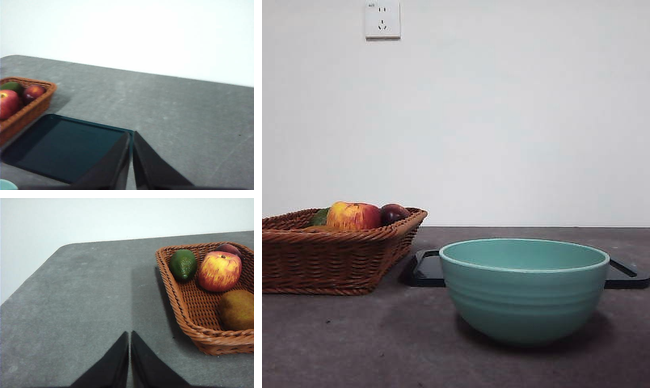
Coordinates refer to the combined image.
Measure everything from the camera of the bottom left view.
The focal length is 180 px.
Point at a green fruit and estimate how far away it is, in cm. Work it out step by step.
Location: (182, 264)
Edge pixels: (176, 251), (191, 279)
Size in pixels = √((191 − 176)² + (279 − 251)²) = 32 px
Actual size ≈ 6.8 cm
Depth = focal length × actual size / size in pixels = 180 × 6.8 / 32 = 38.2 cm
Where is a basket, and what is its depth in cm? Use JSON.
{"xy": [187, 316], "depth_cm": 21.7}
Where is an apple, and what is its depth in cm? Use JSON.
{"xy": [219, 271], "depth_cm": 30.3}
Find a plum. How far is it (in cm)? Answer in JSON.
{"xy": [228, 248], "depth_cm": 36.6}
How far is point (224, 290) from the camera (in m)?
0.322
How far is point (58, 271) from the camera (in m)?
0.494
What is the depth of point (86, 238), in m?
0.695
